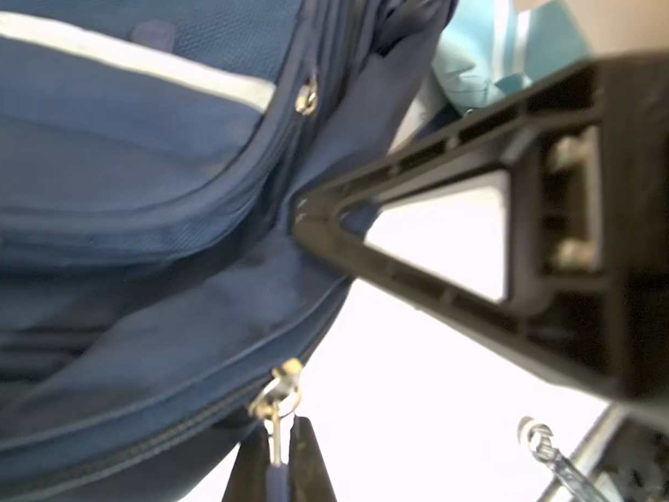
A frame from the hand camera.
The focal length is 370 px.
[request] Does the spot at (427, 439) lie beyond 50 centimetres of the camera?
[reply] No
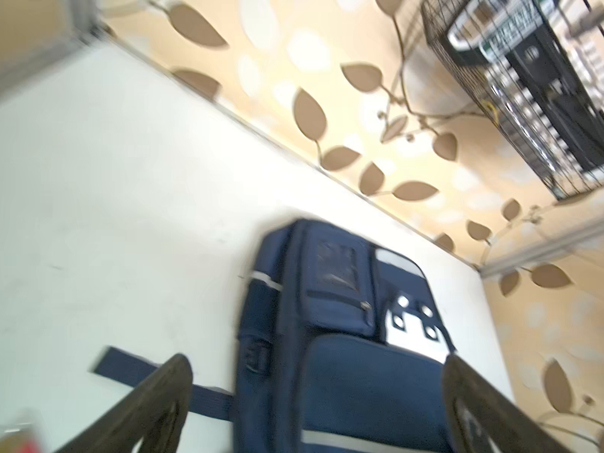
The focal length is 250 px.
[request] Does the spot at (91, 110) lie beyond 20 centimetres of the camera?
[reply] Yes
